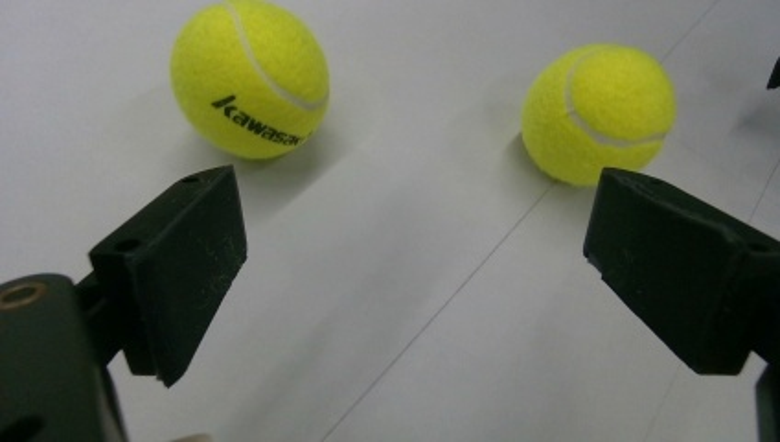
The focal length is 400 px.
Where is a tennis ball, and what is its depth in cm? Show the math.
Pixel: (247, 59)
Endpoints: (172, 79), (328, 79)
Size in the image = 328 - 172 = 156 px
Physical size ~ 6.1 cm
Depth = focal length * physical size / size in the image = 400 * 6.1 / 156 = 15.6 cm
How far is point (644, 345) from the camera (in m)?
0.176
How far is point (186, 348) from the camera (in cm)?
7.3
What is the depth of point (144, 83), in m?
0.212
